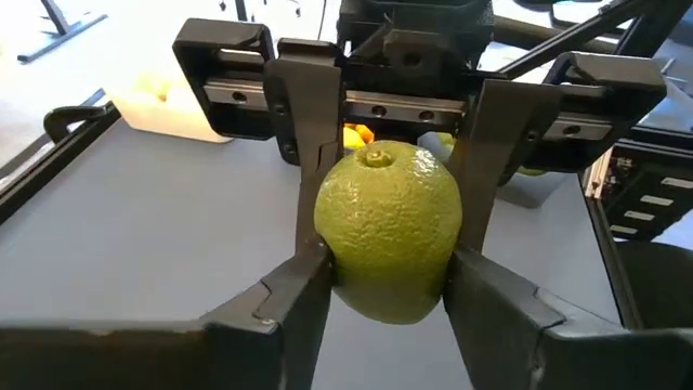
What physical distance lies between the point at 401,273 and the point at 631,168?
25.59 inches

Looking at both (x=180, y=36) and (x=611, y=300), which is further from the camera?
(x=611, y=300)

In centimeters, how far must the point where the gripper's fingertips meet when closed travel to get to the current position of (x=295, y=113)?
6.3

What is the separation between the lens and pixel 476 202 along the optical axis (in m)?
0.137

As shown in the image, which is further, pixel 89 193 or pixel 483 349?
pixel 89 193

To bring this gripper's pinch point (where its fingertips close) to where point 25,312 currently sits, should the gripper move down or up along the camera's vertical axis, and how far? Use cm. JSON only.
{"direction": "down", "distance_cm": 9.3}

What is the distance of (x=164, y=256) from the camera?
395mm

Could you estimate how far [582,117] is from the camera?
13.8 cm

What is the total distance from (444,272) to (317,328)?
38mm

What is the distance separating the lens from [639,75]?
11.9 centimetres

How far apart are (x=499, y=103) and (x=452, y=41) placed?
0.093ft

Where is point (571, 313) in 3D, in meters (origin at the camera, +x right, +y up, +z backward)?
(0.041, -0.021, -0.064)

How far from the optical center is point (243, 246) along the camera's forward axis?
1.343ft

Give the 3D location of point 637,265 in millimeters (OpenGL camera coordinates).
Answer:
(450, -105, -543)

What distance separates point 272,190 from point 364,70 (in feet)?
1.164

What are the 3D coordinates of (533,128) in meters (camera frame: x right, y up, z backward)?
(0.068, 0.026, -0.130)

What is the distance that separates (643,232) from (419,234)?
754 mm

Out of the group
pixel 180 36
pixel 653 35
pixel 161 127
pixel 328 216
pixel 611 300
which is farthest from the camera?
pixel 161 127

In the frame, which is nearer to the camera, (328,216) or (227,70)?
(328,216)

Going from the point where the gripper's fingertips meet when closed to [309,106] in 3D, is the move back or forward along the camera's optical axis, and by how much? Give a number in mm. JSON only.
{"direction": "forward", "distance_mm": 19}

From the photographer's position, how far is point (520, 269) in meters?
0.410

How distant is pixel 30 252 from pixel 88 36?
2977mm

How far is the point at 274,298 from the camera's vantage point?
0.229ft

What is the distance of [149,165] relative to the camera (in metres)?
0.491

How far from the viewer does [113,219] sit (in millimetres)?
425

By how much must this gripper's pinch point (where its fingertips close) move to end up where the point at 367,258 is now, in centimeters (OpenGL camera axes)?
(-0.5, 0.3, 1.4)

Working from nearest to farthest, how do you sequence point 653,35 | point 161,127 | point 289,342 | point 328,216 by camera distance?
point 289,342
point 328,216
point 653,35
point 161,127
